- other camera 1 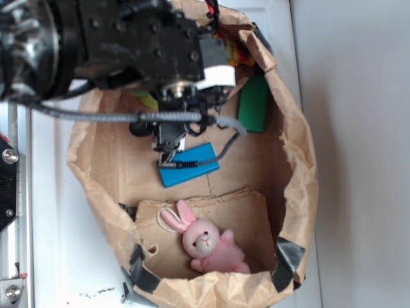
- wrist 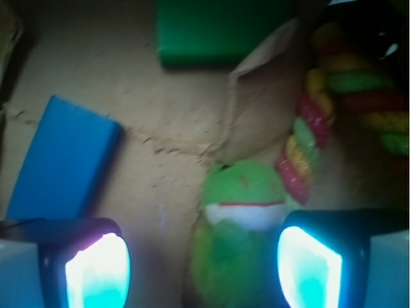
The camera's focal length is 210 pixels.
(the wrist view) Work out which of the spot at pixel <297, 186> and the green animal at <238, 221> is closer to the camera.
the green animal at <238, 221>
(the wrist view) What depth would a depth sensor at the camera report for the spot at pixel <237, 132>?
approx. 9.2 centimetres
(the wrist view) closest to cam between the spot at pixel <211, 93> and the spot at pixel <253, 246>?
the spot at pixel <253, 246>
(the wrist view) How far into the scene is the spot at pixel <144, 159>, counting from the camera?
approx. 10.4 centimetres
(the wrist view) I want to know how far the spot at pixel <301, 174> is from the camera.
approx. 9.4 centimetres
